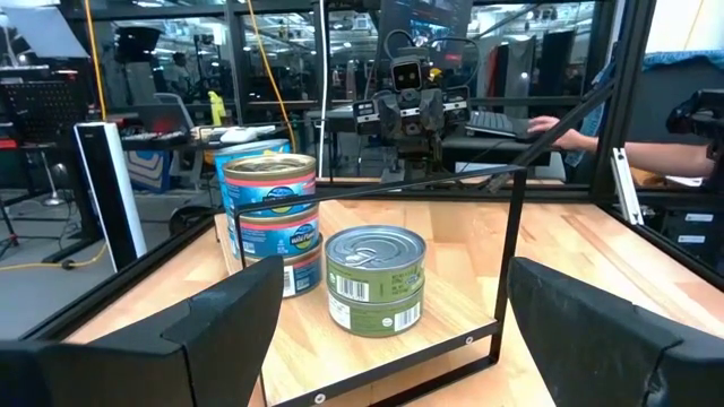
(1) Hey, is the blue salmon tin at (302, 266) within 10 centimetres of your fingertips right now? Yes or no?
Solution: no
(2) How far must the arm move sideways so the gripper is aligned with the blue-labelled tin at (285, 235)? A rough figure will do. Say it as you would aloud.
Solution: left: eight centimetres
